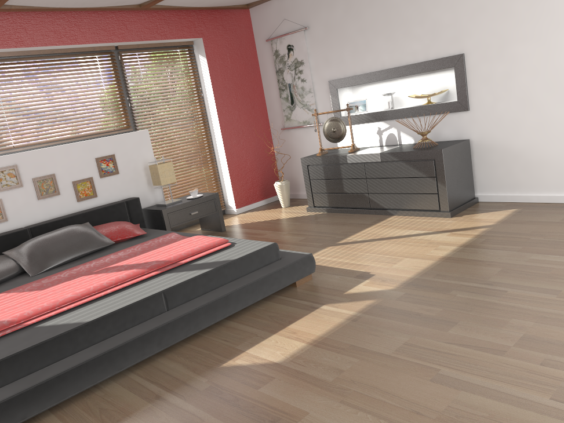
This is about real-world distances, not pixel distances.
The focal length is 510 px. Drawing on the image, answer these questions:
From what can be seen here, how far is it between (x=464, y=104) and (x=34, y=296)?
3.86m

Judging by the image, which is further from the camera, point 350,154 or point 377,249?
point 350,154

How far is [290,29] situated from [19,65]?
9.56 feet

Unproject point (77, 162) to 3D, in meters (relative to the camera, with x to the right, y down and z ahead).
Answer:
(-1.93, -0.46, 4.86)

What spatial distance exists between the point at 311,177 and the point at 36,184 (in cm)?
272

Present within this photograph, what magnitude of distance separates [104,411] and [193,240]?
1.60 meters

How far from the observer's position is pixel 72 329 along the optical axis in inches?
102

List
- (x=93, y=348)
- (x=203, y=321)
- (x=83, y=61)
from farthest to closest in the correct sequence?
(x=83, y=61)
(x=203, y=321)
(x=93, y=348)

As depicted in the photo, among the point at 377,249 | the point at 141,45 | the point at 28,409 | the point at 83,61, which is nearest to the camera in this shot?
the point at 28,409

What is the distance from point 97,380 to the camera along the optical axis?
2.52m

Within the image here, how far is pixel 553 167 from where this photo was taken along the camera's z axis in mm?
4348

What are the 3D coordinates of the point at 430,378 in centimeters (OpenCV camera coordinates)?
(62, 70, 216)

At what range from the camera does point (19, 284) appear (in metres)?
3.62

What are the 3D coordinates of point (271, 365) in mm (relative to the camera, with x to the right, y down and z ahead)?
(-51, 752, 2496)

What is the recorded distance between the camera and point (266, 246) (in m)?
3.47

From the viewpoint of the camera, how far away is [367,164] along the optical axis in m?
5.01

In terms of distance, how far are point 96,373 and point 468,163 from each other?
12.0ft

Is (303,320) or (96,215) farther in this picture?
(96,215)

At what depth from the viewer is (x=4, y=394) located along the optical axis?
2.27m

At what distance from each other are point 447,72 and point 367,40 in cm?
88

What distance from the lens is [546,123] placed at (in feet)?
14.1

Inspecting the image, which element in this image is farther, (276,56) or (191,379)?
(276,56)

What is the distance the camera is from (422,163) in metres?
4.58
